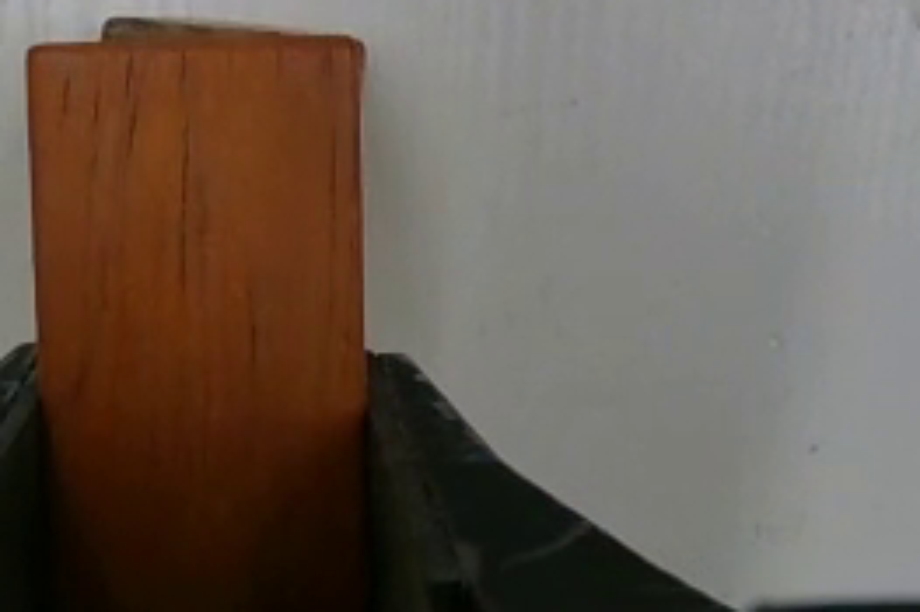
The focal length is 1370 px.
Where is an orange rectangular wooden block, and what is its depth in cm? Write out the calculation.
Location: (194, 159)
Endpoints: (39, 363), (361, 360)
Size in the image = √((361 - 39)² + (363 - 360)²) = 322 px
Actual size ≈ 2.9 cm
Distance = focal length × actual size / size in the image = 1370 × 2.9 / 322 = 12.3 cm
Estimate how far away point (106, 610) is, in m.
0.13
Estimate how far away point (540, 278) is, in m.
0.21
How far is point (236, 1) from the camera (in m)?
0.21
